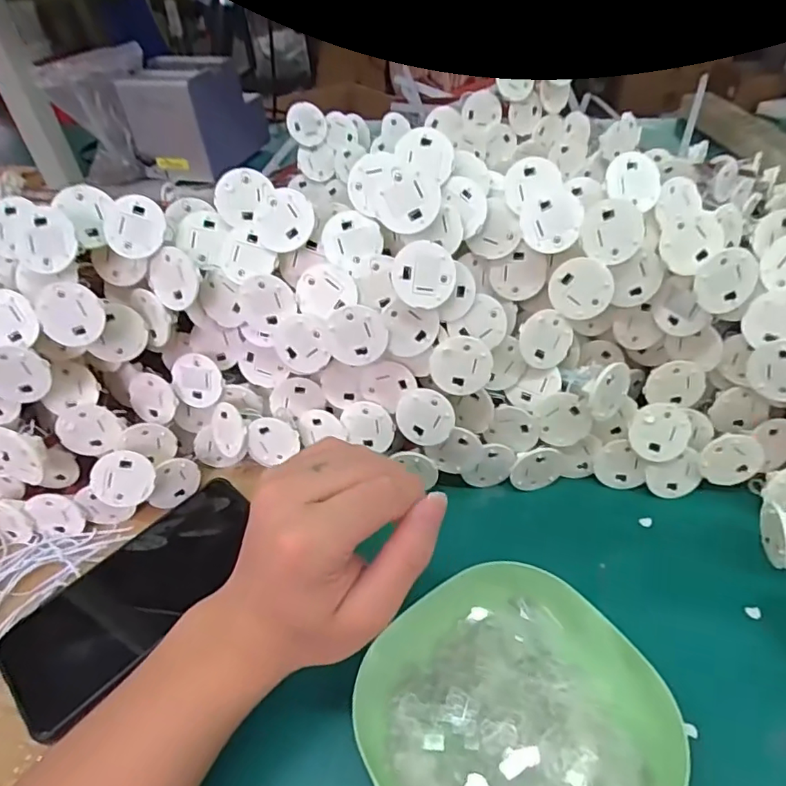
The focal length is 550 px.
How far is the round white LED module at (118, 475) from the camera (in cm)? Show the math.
Edge pixels: (89, 477), (155, 477)
Physical span ≈ 4.4 cm
Span in the image = 155 - 89 = 66 px
Distance = focal length * physical span / span in the image = 550 * 4.4 / 66 = 36.7 cm
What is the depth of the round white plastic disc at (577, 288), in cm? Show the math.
Edge pixels: (547, 288), (614, 288)
Physical span ≈ 4.3 cm
Span in the image = 614 - 547 = 67 px
Distance = focal length * physical span / span in the image = 550 * 4.3 / 67 = 35.3 cm
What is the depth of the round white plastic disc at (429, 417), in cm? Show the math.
Edge pixels: (395, 417), (455, 417)
Physical span ≈ 3.9 cm
Span in the image = 455 - 395 = 60 px
Distance = focal length * physical span / span in the image = 550 * 3.9 / 60 = 35.8 cm
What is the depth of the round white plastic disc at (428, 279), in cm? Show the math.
Edge pixels: (424, 240), (424, 309)
Physical span ≈ 4.1 cm
Span in the image = 309 - 240 = 69 px
Distance = focal length * physical span / span in the image = 550 * 4.1 / 69 = 32.7 cm
